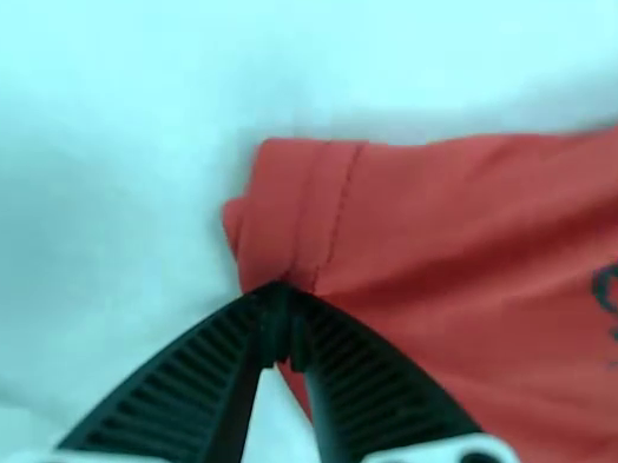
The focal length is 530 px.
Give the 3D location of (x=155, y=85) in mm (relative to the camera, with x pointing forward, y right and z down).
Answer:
(96, -28, -26)

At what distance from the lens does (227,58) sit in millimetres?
95

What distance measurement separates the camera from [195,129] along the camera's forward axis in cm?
10.1

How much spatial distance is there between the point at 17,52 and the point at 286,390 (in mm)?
97

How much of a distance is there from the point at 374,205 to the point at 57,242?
0.070 metres

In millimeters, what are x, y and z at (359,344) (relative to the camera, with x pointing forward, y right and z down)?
(106, 10, 22)

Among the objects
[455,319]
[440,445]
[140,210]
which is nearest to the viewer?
[440,445]

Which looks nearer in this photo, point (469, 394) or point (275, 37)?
point (275, 37)

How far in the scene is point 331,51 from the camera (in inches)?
3.82

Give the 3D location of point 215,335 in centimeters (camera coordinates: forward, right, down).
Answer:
(10.8, -1.9, 2.1)

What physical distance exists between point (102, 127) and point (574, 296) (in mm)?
120

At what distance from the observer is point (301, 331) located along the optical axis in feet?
0.376

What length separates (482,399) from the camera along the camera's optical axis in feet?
0.503

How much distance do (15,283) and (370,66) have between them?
87 millimetres

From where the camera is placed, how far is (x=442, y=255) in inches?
5.18

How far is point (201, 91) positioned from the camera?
97 millimetres

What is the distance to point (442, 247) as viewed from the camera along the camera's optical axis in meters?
0.131

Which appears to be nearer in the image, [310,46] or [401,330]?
[310,46]

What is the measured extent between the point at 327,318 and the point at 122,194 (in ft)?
0.162

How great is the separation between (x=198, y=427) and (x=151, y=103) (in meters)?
0.057

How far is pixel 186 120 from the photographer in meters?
0.100

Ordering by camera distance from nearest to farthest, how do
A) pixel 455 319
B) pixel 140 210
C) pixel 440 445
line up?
pixel 440 445 < pixel 140 210 < pixel 455 319

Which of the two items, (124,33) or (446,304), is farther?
(446,304)
